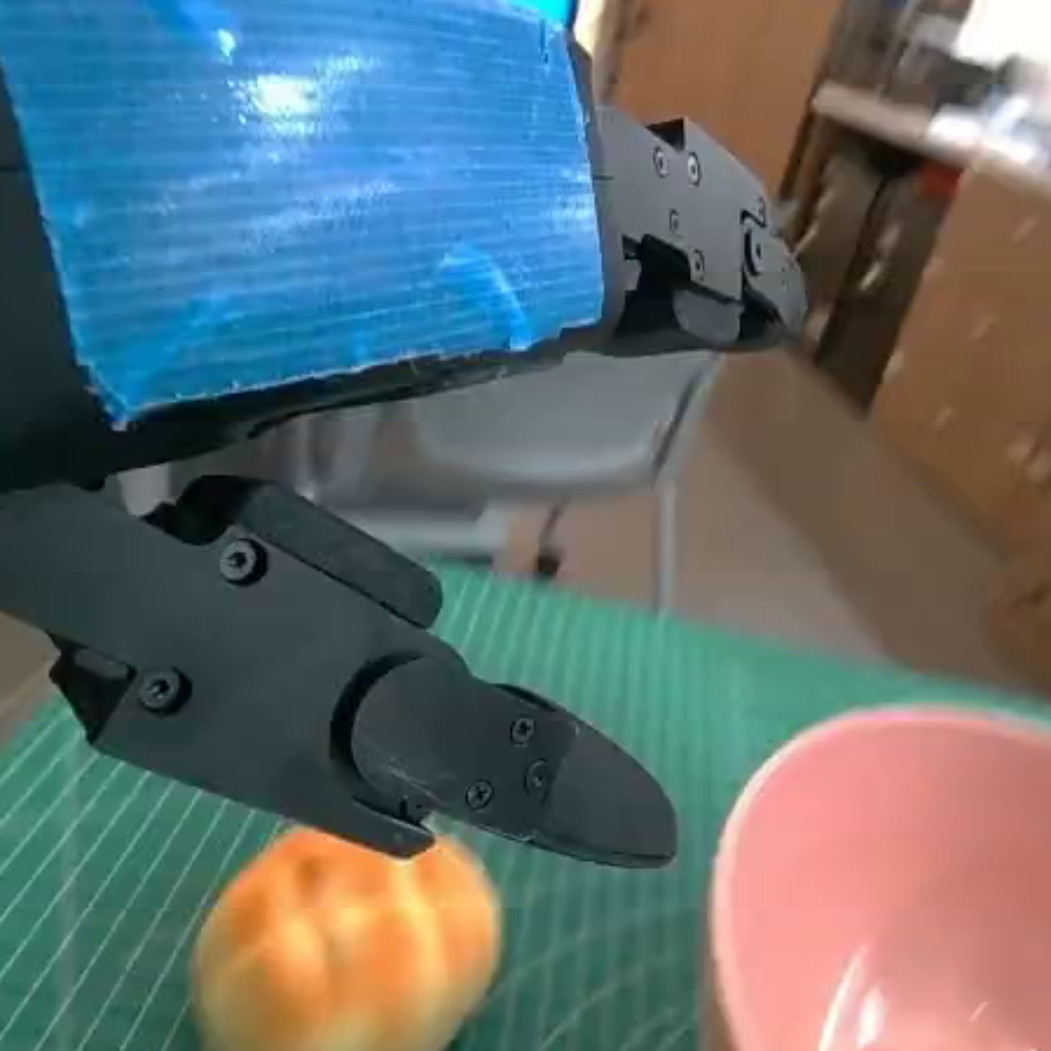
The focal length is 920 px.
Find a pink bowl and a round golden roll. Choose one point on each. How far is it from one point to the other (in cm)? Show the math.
Pink bowl: at (944, 883), depth ≈ 29.2 cm
Round golden roll: at (340, 951), depth ≈ 22.1 cm
Gap across the image ≈ 17.3 cm
Depth gap = 29.2 - 22.1 = 7.1 cm
Distance = √(gap across the image² + depth gap²) = √(17.3² + 7.1²) = 18.7 cm
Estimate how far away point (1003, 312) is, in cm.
225.8
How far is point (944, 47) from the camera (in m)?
3.044
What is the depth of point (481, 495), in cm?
113.2
